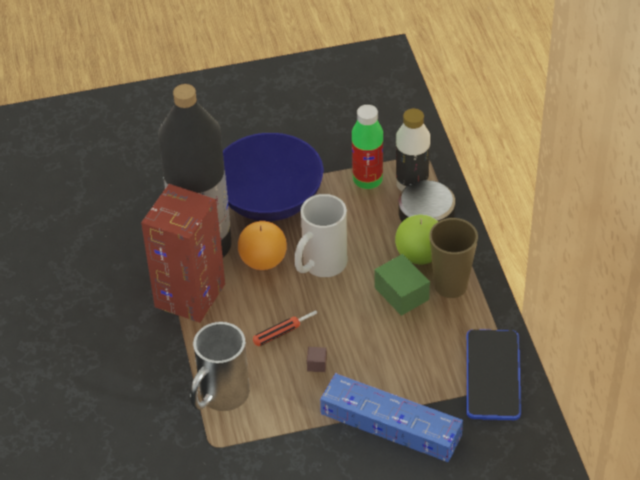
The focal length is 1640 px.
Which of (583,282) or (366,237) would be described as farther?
(583,282)

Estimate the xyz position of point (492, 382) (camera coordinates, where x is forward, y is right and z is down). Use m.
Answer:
(2.266, 0.239, 0.197)

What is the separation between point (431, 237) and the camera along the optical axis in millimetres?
2312

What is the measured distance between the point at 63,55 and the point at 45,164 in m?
1.535

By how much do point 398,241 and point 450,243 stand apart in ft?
0.261

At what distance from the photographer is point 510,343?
7.580 feet

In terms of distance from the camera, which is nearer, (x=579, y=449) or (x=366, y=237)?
(x=366, y=237)

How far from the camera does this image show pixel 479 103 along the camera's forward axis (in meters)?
3.914

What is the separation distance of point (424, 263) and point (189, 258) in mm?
364

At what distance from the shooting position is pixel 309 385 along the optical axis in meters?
2.281

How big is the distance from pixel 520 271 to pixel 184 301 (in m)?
1.376

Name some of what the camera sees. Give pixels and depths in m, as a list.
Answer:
- mug (220, 368): 2.183 m

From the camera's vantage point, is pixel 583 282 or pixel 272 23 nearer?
pixel 583 282

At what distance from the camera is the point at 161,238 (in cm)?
225.1

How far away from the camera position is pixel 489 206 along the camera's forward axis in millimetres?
3691

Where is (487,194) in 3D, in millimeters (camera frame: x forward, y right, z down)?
(3715, 380, -103)

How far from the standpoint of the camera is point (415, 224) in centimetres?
238.5

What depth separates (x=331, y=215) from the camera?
7.874ft
